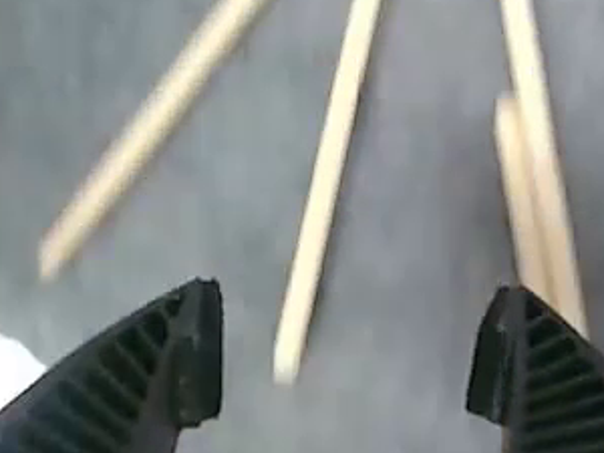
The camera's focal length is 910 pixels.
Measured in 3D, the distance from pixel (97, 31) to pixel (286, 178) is 5.2 cm.
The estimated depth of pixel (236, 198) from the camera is 19.7 cm.
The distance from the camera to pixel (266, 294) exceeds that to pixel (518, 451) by 10.0 cm.
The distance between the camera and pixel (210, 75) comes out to 19.6 cm.
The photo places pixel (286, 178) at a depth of 19.7 cm.
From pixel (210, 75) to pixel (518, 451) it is 12.0 cm.
